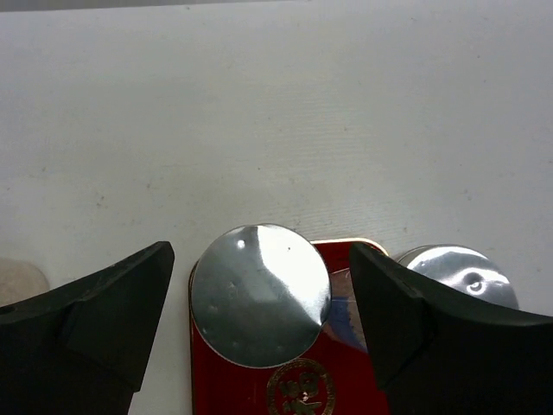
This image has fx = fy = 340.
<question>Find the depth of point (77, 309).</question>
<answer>8.0 cm.</answer>
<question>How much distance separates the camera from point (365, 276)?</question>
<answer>12.6 cm.</answer>
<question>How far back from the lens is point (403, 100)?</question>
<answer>34.8 cm.</answer>
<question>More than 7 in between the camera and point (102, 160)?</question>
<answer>Yes.</answer>
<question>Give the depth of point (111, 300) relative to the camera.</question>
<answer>9.6 cm.</answer>
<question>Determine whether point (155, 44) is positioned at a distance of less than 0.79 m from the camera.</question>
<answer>Yes.</answer>
